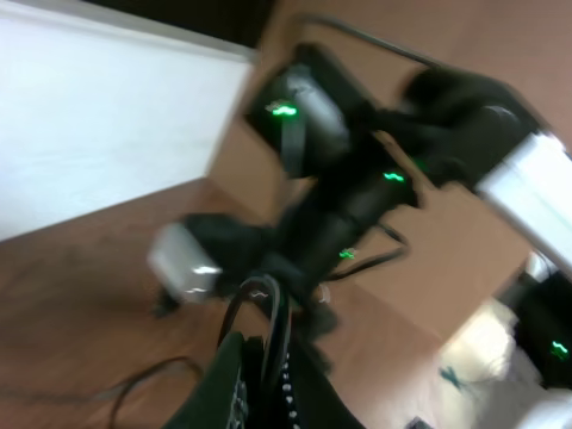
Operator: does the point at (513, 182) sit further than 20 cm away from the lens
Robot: Yes.
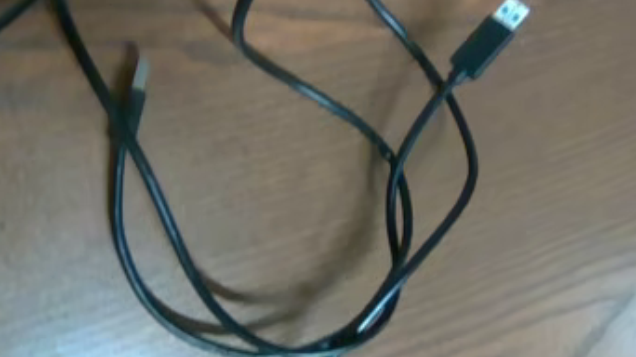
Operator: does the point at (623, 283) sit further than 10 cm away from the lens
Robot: Yes.
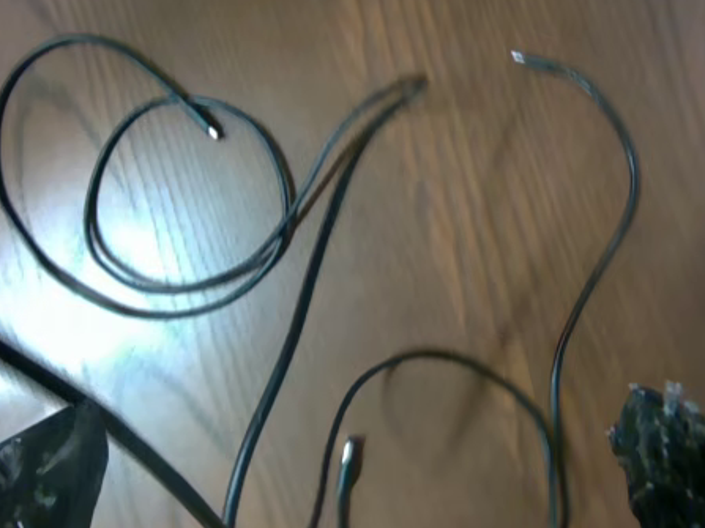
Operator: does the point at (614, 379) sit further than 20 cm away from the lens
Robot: Yes.
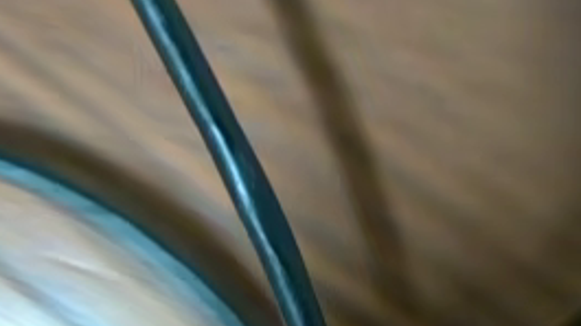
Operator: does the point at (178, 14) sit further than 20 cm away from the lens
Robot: No.
